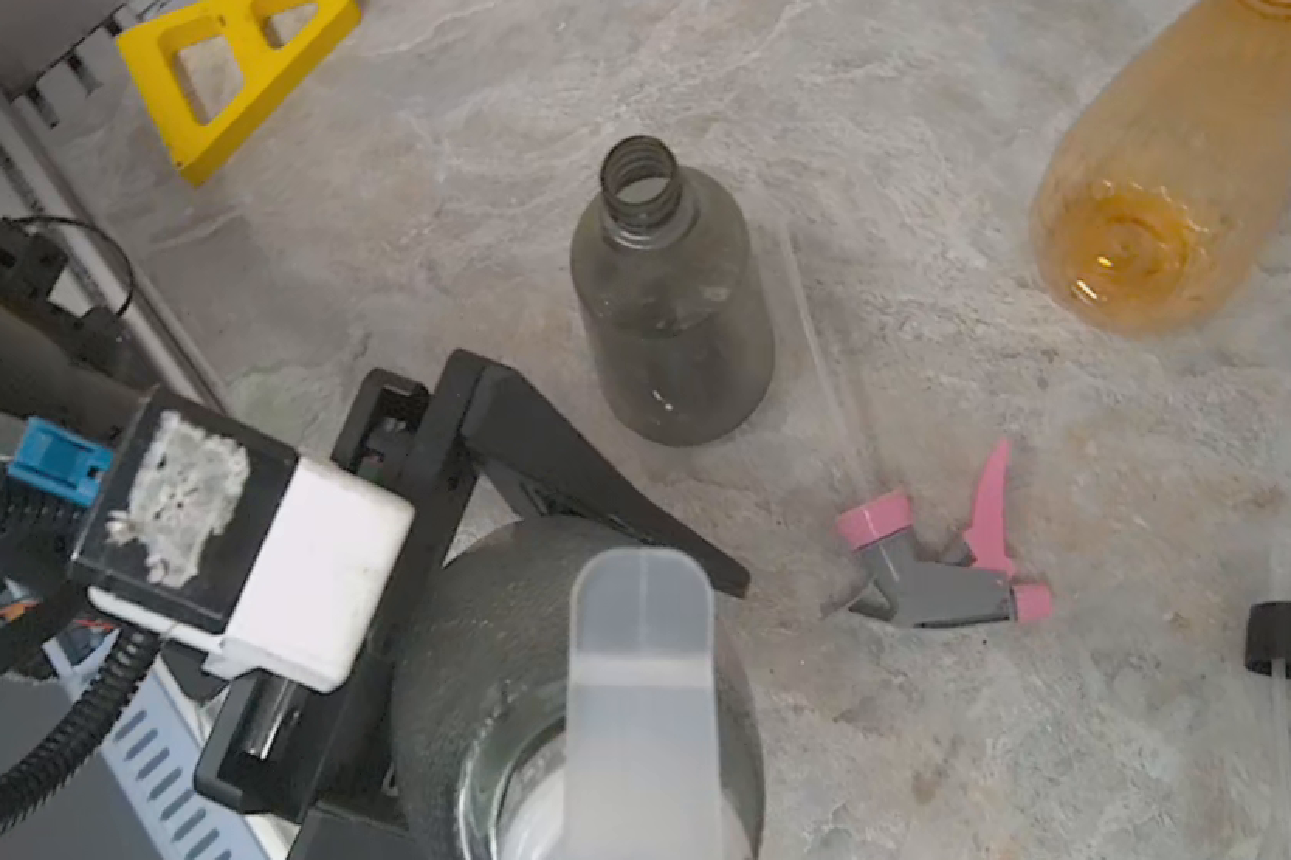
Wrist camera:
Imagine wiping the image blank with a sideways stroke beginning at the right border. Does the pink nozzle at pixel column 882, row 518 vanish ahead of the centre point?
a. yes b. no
a
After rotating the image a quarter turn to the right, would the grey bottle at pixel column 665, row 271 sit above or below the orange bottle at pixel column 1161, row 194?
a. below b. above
b
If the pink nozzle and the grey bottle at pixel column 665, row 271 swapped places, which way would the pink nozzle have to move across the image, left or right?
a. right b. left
b
